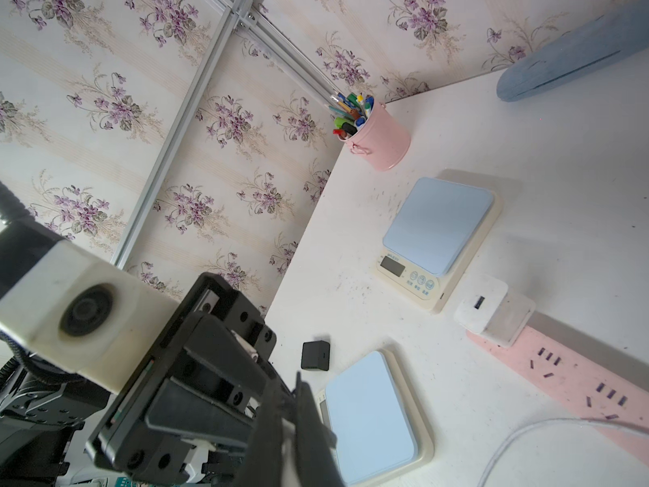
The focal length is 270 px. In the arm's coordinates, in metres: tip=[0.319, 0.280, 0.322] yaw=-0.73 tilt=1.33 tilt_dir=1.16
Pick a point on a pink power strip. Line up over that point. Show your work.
Pink power strip: pixel (594, 393)
Where the gripper would land: (570, 459)
Gap right in the image ≈ 0.044 m
Gap up in the image ≈ 0.038 m
Image right, in the arm's axes = (cos(yaw), sin(yaw)) = (cos(-0.73), sin(-0.73)) = (0.745, -0.667)
Image up, in the arm's axes = (-sin(yaw), cos(yaw)) = (0.667, 0.745)
Move = gap right × image right + gap up × image up = 0.044 × (0.745, -0.667) + 0.038 × (0.667, 0.745) = (0.058, -0.001) m
Goal = tip + move = (0.319, 0.280) + (0.058, -0.001) = (0.377, 0.279) m
Length of the move = √(0.058² + (-0.001)²) = 0.058 m
Already lined up (within 0.02 m)? 0.058 ≥ 0.02, so no
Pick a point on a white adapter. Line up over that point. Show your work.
White adapter: pixel (493, 311)
Where the gripper would land: (570, 459)
Gap right in the image ≈ 0.017 m, ignoring height (the point only appears left of the landing spot because of the viewpoint)
Gap up in the image ≈ 0.100 m
Image right, in the arm's axes = (cos(yaw), sin(yaw)) = (cos(-0.73), sin(-0.73)) = (0.745, -0.667)
Image up, in the arm's axes = (-sin(yaw), cos(yaw)) = (0.667, 0.745)
Move = gap right × image right + gap up × image up = 0.017 × (0.745, -0.667) + 0.100 × (0.667, 0.745) = (0.079, 0.063) m
Goal = tip + move = (0.319, 0.280) + (0.079, 0.063) = (0.398, 0.343) m
Length of the move = √(0.079² + 0.063²) = 0.101 m
Already lined up (within 0.02 m)? 0.101 ≥ 0.02, so no
